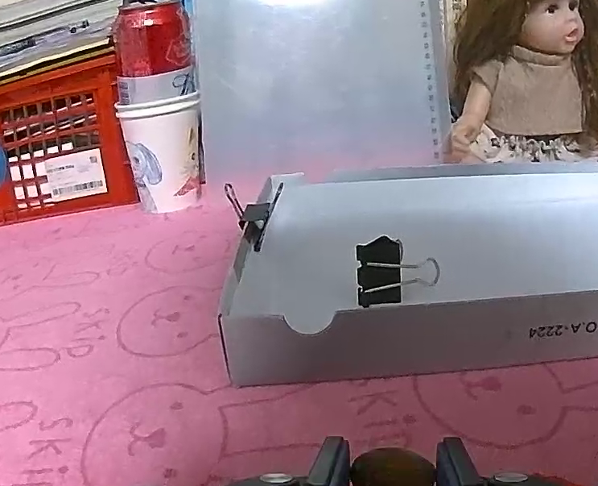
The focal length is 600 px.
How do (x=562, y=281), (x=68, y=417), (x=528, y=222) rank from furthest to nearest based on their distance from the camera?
(x=528, y=222) > (x=562, y=281) > (x=68, y=417)

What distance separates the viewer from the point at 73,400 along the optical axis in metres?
0.26

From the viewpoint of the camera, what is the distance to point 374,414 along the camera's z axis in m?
0.23

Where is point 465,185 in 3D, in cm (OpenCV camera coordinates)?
(12.5, -4.5, 44.3)

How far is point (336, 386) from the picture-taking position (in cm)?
24.9

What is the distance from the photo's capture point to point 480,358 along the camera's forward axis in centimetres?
24.4

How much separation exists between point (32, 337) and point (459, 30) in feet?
1.47

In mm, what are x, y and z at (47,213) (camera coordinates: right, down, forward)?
(-254, -33, 569)

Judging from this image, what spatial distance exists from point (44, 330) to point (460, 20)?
1.465 feet

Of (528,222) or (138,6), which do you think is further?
(138,6)

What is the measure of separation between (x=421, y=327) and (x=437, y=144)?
316mm

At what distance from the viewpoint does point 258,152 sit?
1.734 ft

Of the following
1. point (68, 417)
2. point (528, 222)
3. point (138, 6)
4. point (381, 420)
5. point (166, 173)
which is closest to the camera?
point (381, 420)

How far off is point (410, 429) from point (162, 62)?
0.37 metres

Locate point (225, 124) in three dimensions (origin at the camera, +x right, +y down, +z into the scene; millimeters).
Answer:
(-67, -105, 527)

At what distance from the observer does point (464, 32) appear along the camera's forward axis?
0.53 metres

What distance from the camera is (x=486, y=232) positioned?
1.282 feet

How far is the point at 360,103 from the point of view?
0.53m

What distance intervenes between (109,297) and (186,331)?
7.9cm

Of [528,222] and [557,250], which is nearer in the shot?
[557,250]

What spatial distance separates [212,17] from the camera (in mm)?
526

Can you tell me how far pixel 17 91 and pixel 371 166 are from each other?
34.8 cm

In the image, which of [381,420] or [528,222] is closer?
[381,420]
